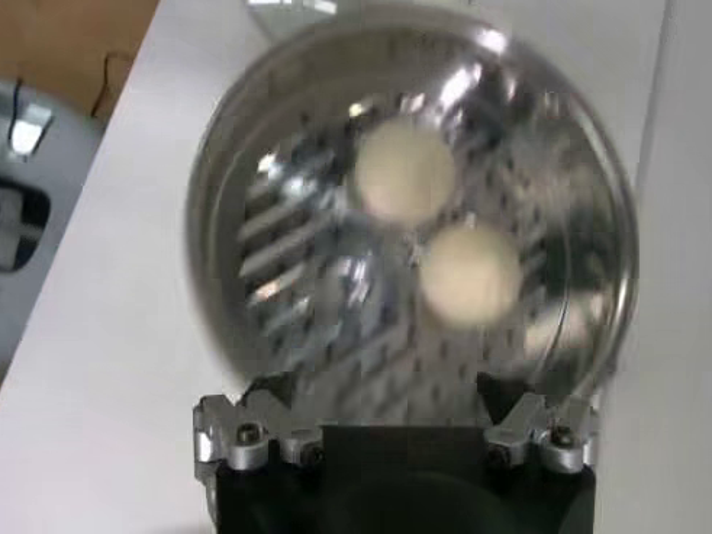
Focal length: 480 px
Is the spot at x=290, y=289 more in the foreground than the spot at x=254, y=441? -> No.
Is the spot at x=586, y=283 more in the foreground than the spot at x=289, y=453? -> No.
Is the spot at x=572, y=302 more in the foreground than the spot at x=664, y=459? -> Yes.
